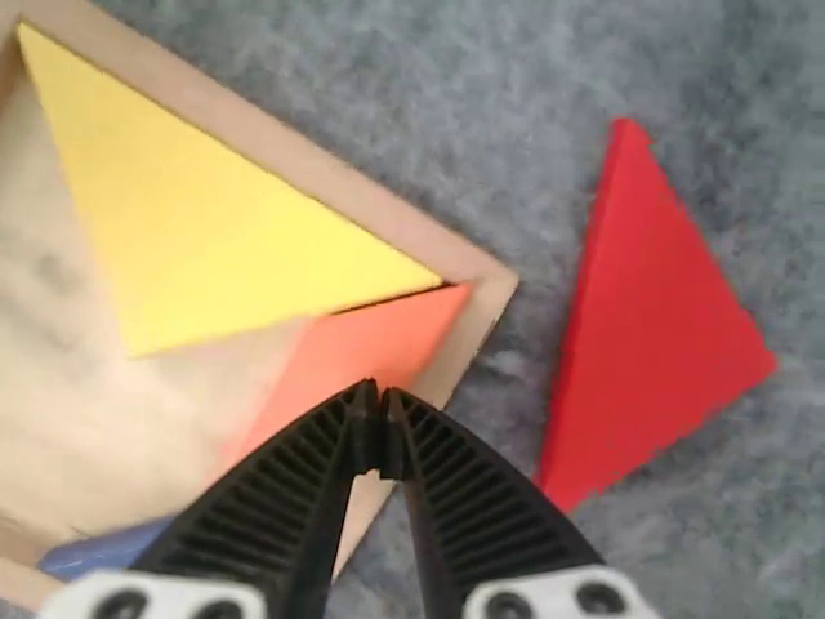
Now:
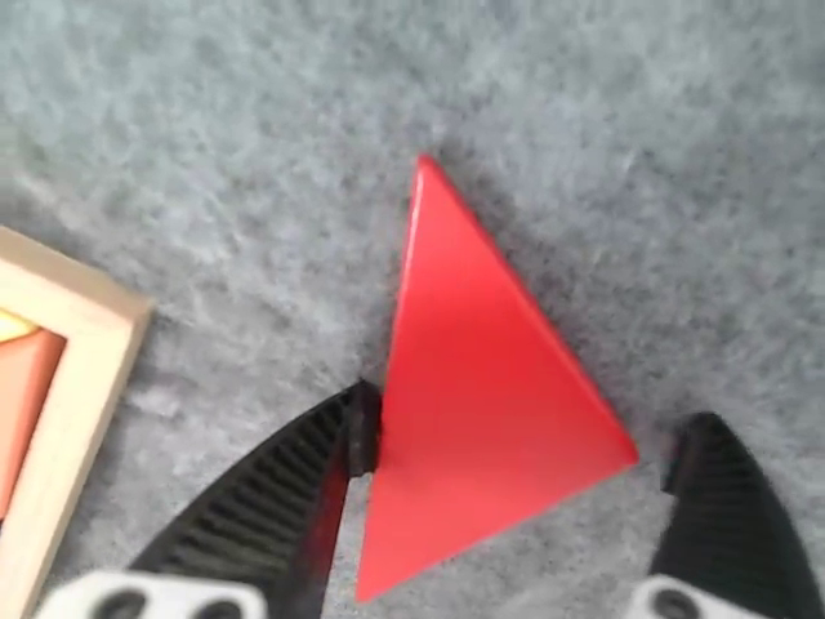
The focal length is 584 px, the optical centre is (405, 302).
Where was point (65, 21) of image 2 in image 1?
[501, 63]
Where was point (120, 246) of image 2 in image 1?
[500, 224]
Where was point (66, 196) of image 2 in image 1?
[470, 185]
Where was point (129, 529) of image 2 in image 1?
hidden
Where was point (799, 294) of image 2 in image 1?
out of view
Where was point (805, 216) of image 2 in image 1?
out of view
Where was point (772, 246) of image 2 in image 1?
out of view
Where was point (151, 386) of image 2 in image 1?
[496, 346]
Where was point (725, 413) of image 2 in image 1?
out of view
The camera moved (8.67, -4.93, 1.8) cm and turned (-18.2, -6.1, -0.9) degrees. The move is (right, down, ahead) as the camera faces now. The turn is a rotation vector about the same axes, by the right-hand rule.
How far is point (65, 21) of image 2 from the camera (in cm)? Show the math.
Same point in image 1: (501, 63)
Lens distortion: small
With the camera's turn undone = (501, 63) rotated by (18.2, 6.1, 0.9) degrees = (602, -205)
Shift in x = 602 - 65 = 537 px
Pixels from centre = 602 - 405 = 197 px
Depth = (focal length * move right - pixels from centre * move ahead) / shift = (584 * 8.67 - 197 * 1.8) / 537 = (5063.28 - 354.6) / 537 = 4708.68 / 537 = 8.8 cm
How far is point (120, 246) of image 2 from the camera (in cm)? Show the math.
Same point in image 1: (500, 224)
Lens distortion: small
With the camera's turn undone = (500, 224) rotated by (18.2, 6.1, 0.9) degrees = (582, 17)
Shift in x = 582 - 120 = 462 px
Pixels from centre = 582 - 405 = 177 px
Depth = (focal length * move right - pixels from centre * move ahead) / shift = (584 * 8.67 - 177 * 1.8) / 462 = (5063.28 - 318.6) / 462 = 4744.68 / 462 = 10.3 cm
